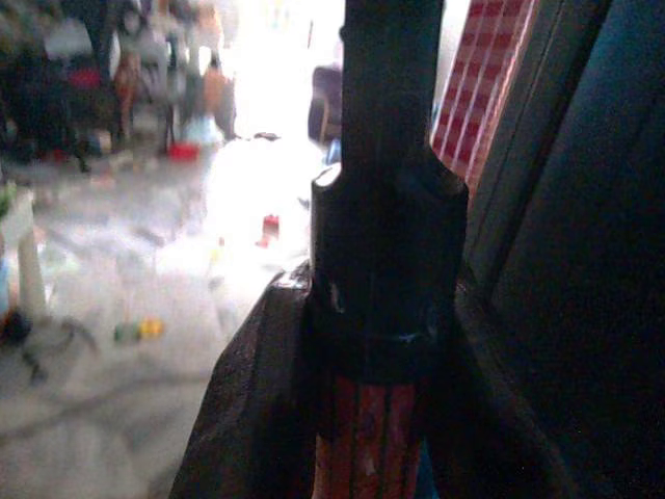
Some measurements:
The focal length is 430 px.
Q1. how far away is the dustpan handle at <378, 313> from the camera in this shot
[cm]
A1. 6.3cm

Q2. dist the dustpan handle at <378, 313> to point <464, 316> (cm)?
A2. 1.6cm

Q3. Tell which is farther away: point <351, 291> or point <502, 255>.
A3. Point <502, 255>

